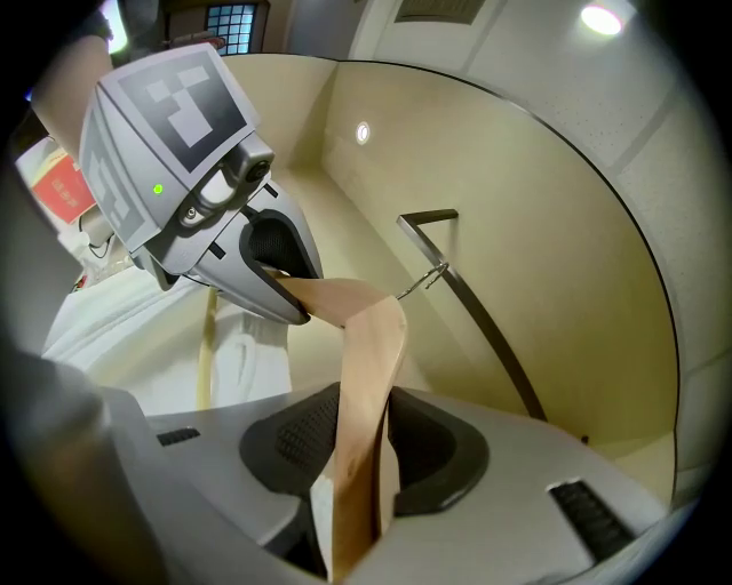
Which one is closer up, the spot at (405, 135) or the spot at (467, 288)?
That would be the spot at (467, 288).
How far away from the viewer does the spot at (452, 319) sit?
Close to 20.7 in.
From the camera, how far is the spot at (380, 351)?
Its depth is about 4.0 in.
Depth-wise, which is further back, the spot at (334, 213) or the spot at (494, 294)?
The spot at (334, 213) is the farther one.
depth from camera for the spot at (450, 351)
It's about 20.0 in away.
